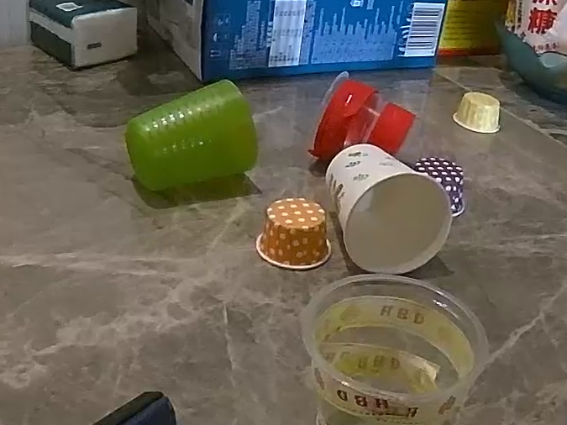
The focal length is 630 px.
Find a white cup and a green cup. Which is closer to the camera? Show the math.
White cup: pixel (393, 210), depth ≈ 38.2 cm
Green cup: pixel (202, 134), depth ≈ 42.7 cm
Depths: 38.2 < 42.7
Closer to the camera: white cup
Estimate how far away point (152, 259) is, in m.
0.382
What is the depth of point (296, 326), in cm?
35.4
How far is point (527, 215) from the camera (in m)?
0.499
